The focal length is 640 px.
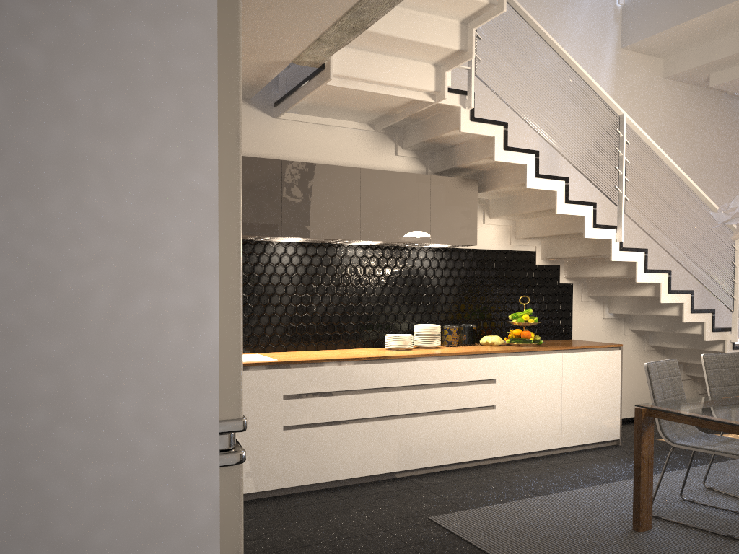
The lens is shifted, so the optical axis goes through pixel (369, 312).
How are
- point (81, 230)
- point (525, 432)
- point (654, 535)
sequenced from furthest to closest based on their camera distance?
1. point (525, 432)
2. point (654, 535)
3. point (81, 230)

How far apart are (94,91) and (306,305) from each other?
441 cm

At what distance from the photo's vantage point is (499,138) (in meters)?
4.53

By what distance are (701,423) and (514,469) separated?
1790 mm

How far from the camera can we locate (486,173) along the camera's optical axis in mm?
5155

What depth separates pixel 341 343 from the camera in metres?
4.99

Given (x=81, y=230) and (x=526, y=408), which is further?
(x=526, y=408)

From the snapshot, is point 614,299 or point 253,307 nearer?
point 253,307

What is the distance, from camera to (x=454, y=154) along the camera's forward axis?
504cm

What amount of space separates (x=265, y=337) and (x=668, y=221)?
3432 mm

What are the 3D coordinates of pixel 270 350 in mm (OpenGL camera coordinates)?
(-733, -281, -4720)

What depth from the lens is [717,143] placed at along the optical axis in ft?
23.0

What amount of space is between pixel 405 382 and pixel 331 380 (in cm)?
58

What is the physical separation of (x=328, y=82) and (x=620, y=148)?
8.24 ft

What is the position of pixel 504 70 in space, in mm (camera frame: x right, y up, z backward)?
(941, 1692, -4470)

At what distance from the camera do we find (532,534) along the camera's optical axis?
139 inches

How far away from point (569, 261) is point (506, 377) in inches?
62.5

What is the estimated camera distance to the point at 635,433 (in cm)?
357

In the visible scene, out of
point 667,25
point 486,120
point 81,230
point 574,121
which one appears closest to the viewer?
point 81,230

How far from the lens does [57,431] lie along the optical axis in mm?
439

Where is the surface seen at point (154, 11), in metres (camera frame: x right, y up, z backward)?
(-0.15, 0.22, -0.46)

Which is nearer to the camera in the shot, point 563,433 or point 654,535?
point 654,535

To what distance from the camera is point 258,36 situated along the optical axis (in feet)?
11.4
